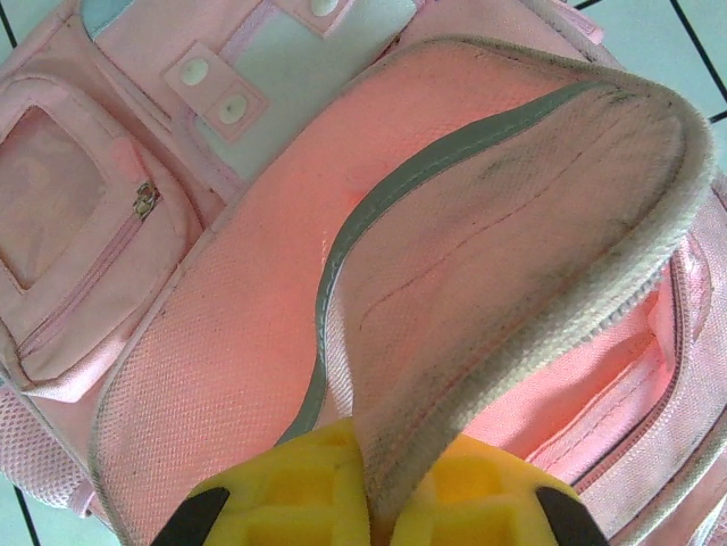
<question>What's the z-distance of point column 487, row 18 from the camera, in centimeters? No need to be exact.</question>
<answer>About 22 centimeters.</answer>
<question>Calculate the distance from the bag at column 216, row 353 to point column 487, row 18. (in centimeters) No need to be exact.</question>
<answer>About 21 centimeters.</answer>
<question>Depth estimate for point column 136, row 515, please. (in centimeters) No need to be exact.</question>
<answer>About 18 centimeters.</answer>
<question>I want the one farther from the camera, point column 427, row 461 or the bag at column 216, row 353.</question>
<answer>The bag at column 216, row 353.</answer>
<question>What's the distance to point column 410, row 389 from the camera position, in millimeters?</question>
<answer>About 70 millimeters.</answer>
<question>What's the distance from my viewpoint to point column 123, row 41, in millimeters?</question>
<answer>About 231 millimeters.</answer>
